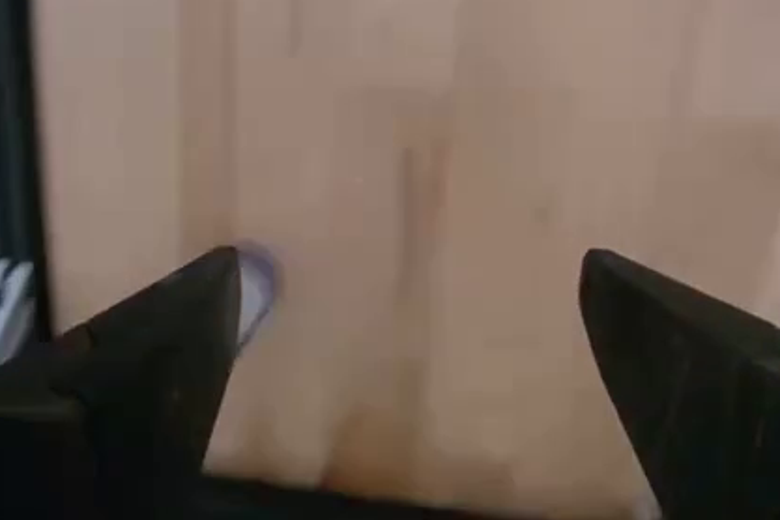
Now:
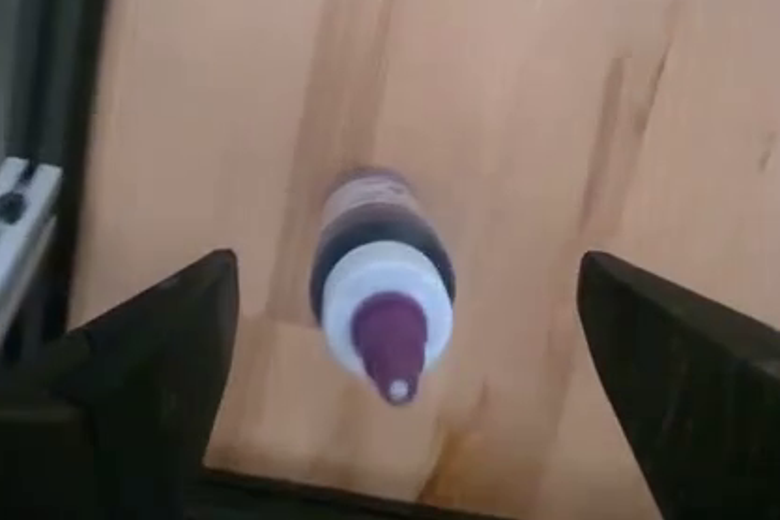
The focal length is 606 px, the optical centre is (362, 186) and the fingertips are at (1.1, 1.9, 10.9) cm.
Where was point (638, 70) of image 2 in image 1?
[424, 154]
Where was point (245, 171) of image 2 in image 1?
[149, 250]
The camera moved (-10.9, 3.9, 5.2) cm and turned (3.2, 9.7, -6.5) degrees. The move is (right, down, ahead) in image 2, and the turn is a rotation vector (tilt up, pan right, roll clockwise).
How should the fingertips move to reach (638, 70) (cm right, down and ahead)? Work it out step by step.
Match in image 1: (424, 154)
Lens distortion: small
Corrected for the turn = (424, 154) rotated by (-3.2, -9.7, 6.5) degrees = (323, 189)
Disparity in x = 323 - 638 = -315 px
Pixels from centre = 323 - 362 = -39 px
Depth = (focal length × move right - pixels from centre × move ahead) / disparity = (606 × (-10.9) - (-39) × 5.2) / (-315) = (-6605.4 - (-202.8)) / (-315) = -6402.6 / (-315) = 20.3 cm
Right of the camera = (x - centre x) × depth / focal length = (638 - 362) × 20.3 / 606 = 9.2 cm
Down from the camera = (y - centre y) × depth / focal length = (70 - 186) × 20.3 / 606 = -3.9 cm
From the fingertips = (right, down, depth) - fingertips = (9.2, -3.9, 20.3) - (1.1, 1.9, 10.9) = (8.1, -5.8, 9.4) cm
Is that point where the fingertips would close? no
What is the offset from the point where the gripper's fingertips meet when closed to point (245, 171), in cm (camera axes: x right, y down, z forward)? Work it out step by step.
Match in image 1: (149, 250)
Lens distortion: small
Corrected for the turn = (149, 250) rotated by (-3.2, -9.7, 6.5) degrees = (15, 258)
Disparity in x = 15 - 245 = -230 px
Pixels from centre = 15 - 362 = -347 px
Depth = (focal length × move right - pixels from centre × move ahead) / disparity = (606 × (-10.9) - (-347) × 5.2) / (-230) = (-6605.4 - (-1804.4)) / (-230) = -4801 / (-230) = 20.9 cm
Right of the camera = (x - centre x) × depth / focal length = (245 - 362) × 20.9 / 606 = -4.0 cm
Down from the camera = (y - centre y) × depth / focal length = (171 - 186) × 20.9 / 606 = -0.5 cm
From the fingertips = (right, down, depth) - fingertips = (-4.0, -0.5, 20.9) - (1.1, 1.9, 10.9) = (-5.1, -2.4, 10.0) cm
Is that point where the fingertips would close? no
